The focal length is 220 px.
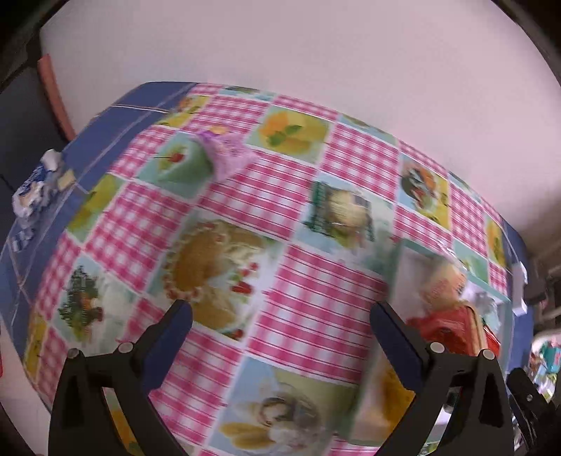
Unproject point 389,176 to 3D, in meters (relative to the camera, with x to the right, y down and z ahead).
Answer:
(0.171, -0.100, 0.296)

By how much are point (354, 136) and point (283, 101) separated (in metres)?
0.15

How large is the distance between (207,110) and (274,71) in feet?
0.49

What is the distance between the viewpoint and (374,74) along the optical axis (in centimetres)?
25.8

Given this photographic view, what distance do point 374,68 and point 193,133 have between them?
32.6 centimetres

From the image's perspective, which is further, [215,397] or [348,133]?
[348,133]

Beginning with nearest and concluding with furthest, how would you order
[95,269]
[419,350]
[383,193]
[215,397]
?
[419,350]
[215,397]
[95,269]
[383,193]

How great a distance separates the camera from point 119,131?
30.3 centimetres

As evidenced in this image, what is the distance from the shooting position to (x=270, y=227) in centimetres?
24.0

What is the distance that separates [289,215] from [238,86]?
1.090 ft

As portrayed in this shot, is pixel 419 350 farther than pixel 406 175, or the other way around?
pixel 406 175

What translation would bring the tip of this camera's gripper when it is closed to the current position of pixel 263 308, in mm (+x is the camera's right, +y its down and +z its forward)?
(-16, 30, 71)

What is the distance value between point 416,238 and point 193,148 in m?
0.35

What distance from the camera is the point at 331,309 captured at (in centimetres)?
20.8

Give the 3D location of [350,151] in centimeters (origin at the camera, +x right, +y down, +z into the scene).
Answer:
(11.1, -14.1, 30.7)

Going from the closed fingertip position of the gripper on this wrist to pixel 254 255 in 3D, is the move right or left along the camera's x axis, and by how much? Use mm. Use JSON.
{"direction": "left", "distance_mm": 26}

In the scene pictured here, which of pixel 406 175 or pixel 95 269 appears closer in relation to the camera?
pixel 95 269

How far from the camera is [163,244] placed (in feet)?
0.71

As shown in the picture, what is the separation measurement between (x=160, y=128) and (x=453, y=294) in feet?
1.64

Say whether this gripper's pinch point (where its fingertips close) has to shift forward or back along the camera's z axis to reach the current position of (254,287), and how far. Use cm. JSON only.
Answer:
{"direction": "forward", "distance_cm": 7.9}

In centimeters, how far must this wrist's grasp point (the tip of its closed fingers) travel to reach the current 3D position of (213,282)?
10.2

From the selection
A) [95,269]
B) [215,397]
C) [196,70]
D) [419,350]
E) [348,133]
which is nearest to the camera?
[419,350]

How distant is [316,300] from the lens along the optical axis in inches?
8.28

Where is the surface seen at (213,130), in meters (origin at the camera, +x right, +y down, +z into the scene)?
(-0.091, -0.152, 0.259)

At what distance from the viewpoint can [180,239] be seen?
0.730 ft

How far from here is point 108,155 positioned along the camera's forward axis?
27.1 cm

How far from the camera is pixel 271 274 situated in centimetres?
21.7
